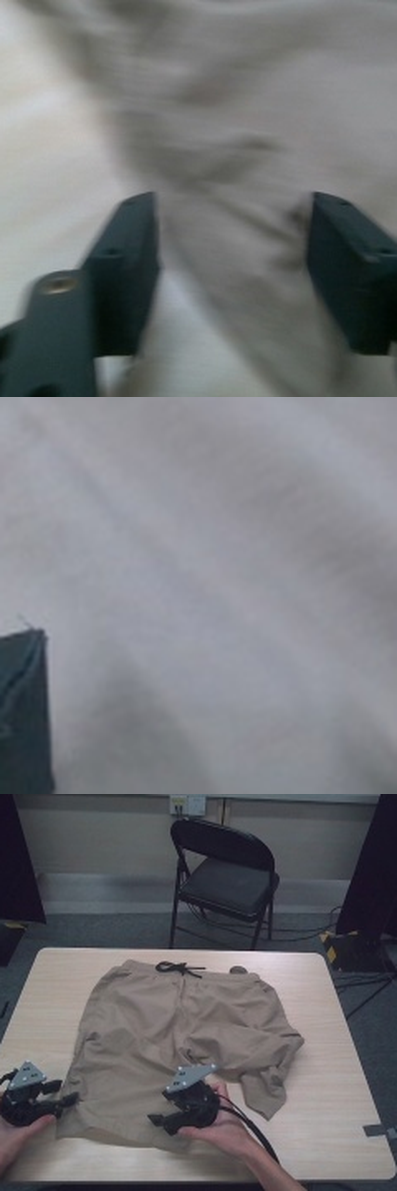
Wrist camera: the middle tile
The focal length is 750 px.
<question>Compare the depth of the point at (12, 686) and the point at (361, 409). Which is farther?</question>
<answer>That would be the point at (361, 409).</answer>
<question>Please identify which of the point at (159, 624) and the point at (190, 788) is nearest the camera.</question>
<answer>That's the point at (190, 788).</answer>
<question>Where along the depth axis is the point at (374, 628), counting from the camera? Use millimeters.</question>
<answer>143 mm, roughly.</answer>
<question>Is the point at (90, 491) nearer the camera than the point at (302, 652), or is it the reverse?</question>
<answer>That's the point at (302, 652).</answer>
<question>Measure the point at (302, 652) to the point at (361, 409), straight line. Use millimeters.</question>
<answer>Roughly 73 mm.</answer>
